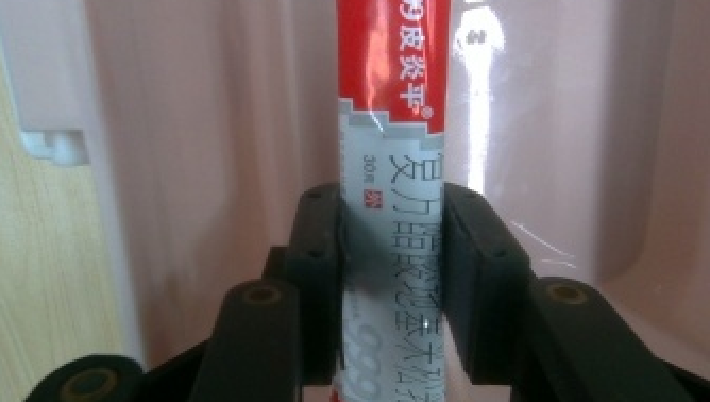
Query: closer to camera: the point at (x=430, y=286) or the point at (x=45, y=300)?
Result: The point at (x=430, y=286).
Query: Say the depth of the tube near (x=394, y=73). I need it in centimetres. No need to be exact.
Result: 7 centimetres.
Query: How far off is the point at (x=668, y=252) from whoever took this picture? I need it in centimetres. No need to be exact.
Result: 18 centimetres.
